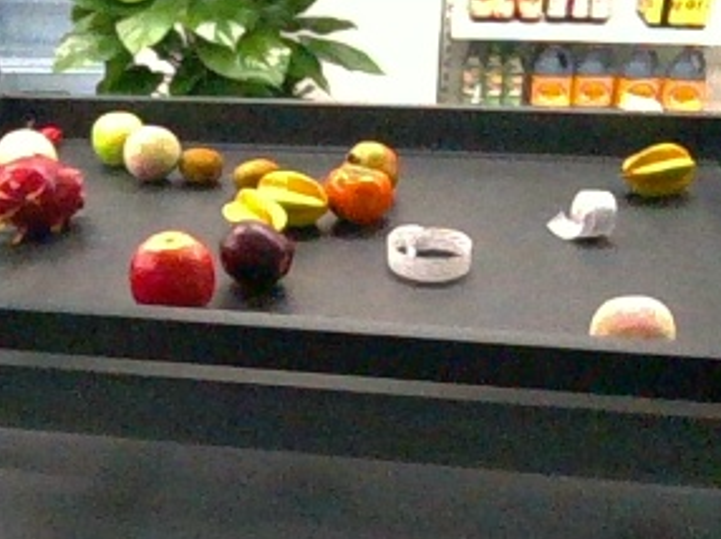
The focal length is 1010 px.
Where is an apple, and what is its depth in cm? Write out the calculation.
Location: (172, 268)
Edge pixels: (129, 268), (215, 268)
Apparent size = 215 - 129 = 86 px
True size ≈ 9.2 cm
Depth = focal length * true size / apparent size = 1010 * 9.2 / 86 = 108.0 cm
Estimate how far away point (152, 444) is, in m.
0.881
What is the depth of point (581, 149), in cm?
150.1
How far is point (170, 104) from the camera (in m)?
1.600
